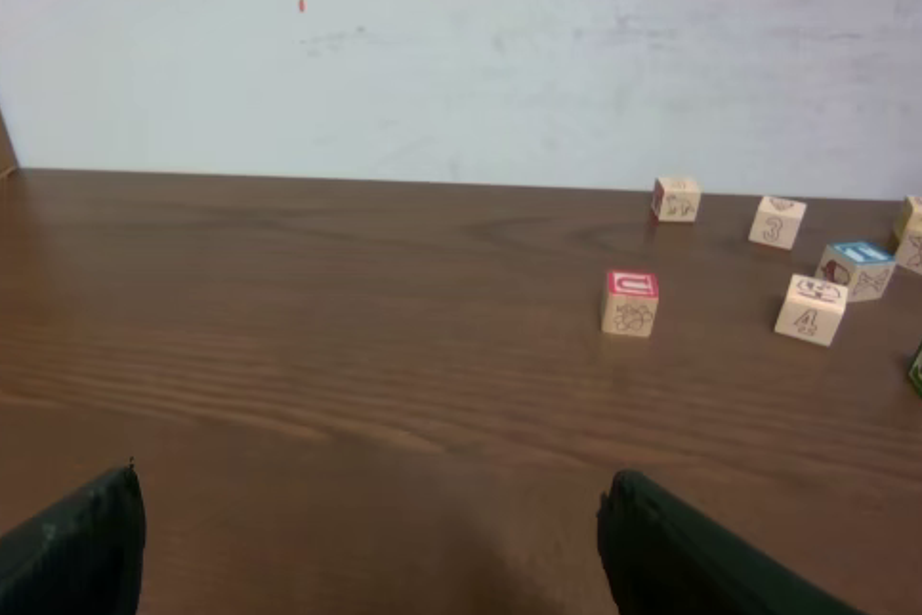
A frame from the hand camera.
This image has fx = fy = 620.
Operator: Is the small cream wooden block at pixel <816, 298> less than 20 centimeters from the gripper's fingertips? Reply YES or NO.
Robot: NO
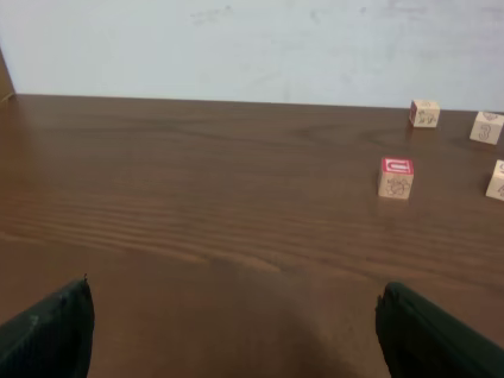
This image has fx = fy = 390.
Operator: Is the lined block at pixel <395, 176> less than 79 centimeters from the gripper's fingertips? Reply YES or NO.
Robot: YES
